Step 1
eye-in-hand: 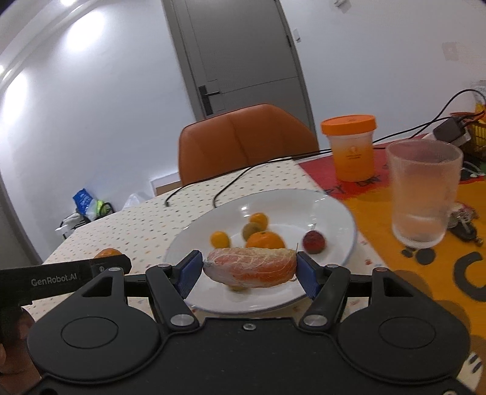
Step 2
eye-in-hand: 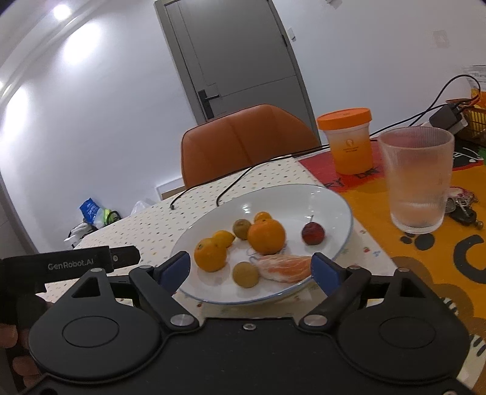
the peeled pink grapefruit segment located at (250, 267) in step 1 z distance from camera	12 centimetres
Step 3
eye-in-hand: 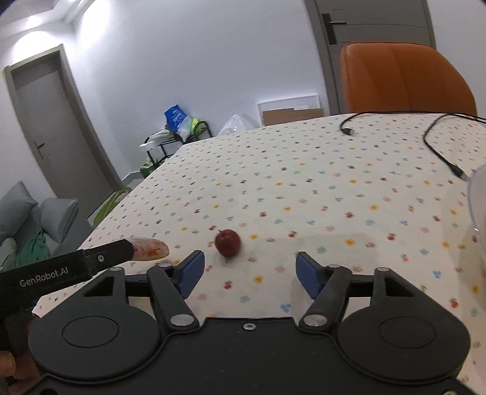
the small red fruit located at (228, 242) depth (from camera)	19 centimetres
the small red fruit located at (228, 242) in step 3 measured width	2 centimetres
